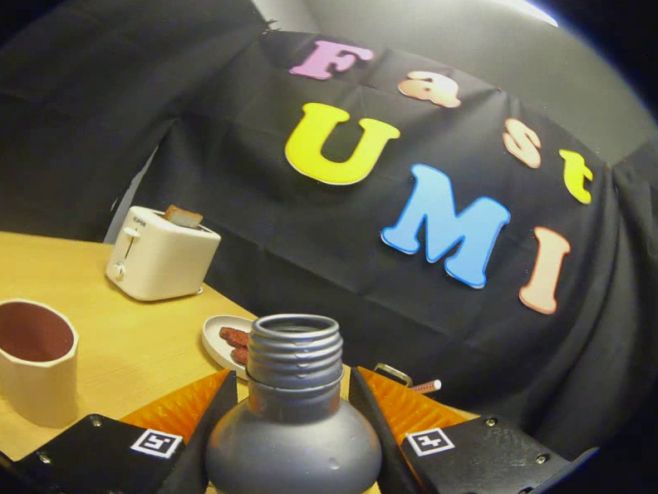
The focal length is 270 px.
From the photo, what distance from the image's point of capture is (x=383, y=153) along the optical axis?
2.485 feet

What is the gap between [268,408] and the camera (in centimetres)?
7.1

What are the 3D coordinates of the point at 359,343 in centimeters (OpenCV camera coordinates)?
(8.5, 28.6, 66.7)

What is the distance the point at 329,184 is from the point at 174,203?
20.61 inches

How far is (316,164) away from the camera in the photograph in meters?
0.767

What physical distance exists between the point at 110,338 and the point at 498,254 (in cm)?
89.0

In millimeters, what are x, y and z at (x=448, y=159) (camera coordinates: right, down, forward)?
(370, -307, 737)

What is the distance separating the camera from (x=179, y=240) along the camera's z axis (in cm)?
41.5

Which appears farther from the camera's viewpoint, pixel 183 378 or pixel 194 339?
pixel 194 339

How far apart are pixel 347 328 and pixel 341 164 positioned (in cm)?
52.3

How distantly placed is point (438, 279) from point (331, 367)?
0.669m

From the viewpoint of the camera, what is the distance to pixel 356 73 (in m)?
0.833

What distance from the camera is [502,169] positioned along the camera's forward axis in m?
0.716

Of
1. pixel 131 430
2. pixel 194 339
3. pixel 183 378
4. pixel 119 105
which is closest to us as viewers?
pixel 131 430

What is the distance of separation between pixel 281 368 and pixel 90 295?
454 mm

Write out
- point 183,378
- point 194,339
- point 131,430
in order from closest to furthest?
1. point 131,430
2. point 183,378
3. point 194,339

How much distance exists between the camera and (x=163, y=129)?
35.40 inches

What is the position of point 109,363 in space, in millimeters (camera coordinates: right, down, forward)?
(-247, 151, 207)

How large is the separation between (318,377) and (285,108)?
38.13 inches

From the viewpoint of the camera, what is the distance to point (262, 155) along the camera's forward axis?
79.2 cm

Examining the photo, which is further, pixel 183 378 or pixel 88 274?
pixel 88 274

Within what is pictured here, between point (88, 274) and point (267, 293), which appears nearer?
point (88, 274)

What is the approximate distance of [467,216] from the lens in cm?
70.2
